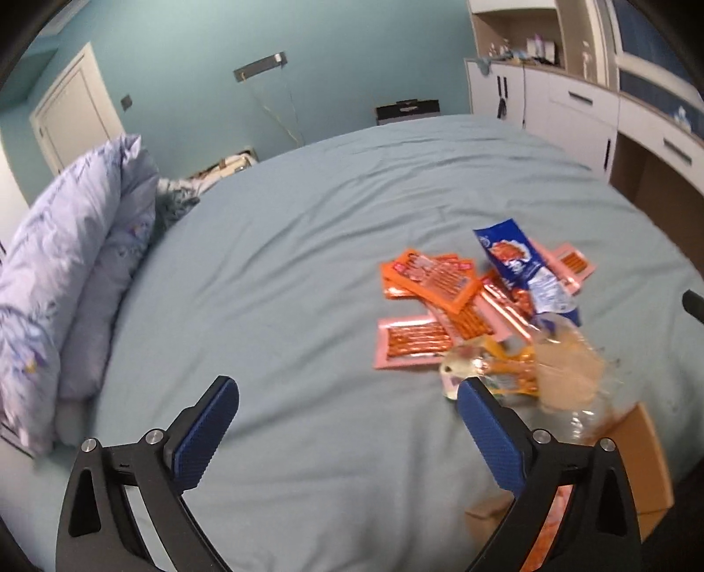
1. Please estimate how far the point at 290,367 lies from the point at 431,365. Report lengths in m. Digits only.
0.152
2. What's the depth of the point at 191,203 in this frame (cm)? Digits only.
78.2
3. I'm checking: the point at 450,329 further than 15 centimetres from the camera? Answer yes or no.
Yes.
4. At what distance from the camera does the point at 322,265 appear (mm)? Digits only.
393
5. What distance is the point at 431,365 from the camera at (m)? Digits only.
0.258
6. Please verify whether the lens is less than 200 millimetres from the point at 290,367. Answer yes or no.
No.
